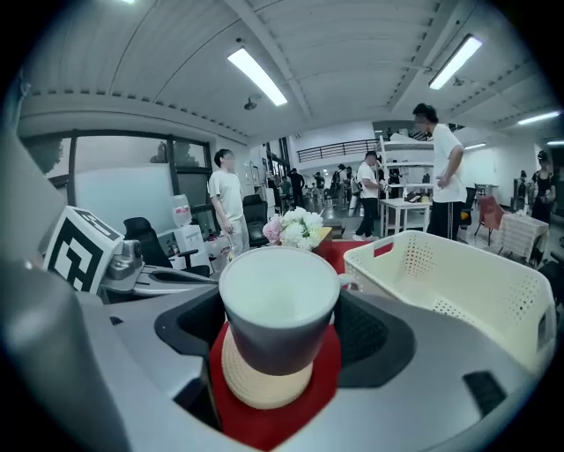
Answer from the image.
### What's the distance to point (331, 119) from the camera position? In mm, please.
~2615 mm.

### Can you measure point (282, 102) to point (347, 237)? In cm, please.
~266.5 cm.

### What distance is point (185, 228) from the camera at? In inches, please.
~64.8 in.

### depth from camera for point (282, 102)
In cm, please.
~165.0 cm.

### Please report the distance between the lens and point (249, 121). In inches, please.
~102.5 in.

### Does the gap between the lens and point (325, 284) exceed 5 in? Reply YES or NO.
NO.

